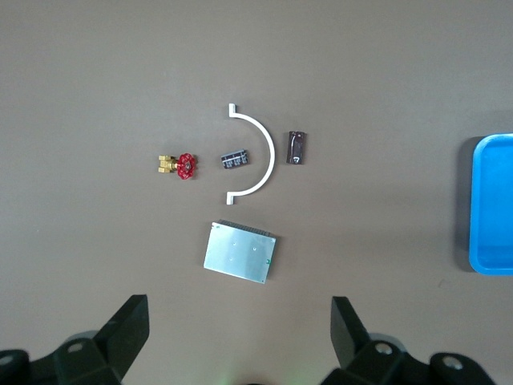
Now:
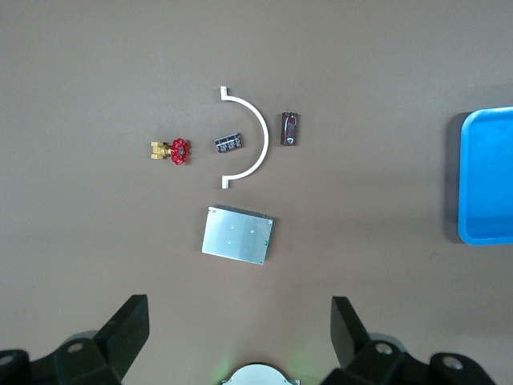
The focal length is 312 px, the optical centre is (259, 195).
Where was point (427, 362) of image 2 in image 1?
on the gripper
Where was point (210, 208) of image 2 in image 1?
[213, 224]
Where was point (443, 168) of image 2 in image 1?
[454, 192]
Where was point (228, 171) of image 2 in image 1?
[234, 187]
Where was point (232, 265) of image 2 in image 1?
[233, 281]
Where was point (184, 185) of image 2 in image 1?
[189, 199]
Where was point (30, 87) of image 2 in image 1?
[47, 99]
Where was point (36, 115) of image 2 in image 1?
[51, 125]
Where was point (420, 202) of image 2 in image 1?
[429, 227]
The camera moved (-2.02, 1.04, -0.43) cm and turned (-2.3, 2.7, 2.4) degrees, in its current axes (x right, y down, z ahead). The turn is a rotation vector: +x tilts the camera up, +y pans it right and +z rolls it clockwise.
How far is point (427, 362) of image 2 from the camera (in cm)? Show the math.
Same point in image 1: it moves with the camera, so can't triangulate
Depth by eye ≈ 69.3 cm
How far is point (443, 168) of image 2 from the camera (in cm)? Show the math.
Same point in image 1: (454, 192)
Lens distortion: small
With the camera's turn undone = (454, 192) rotated by (2.3, -2.7, -2.4) degrees = (434, 172)
Shift in x = 434 - 443 = -9 px, too small to triangulate
Depth by eye ≈ 61.6 cm
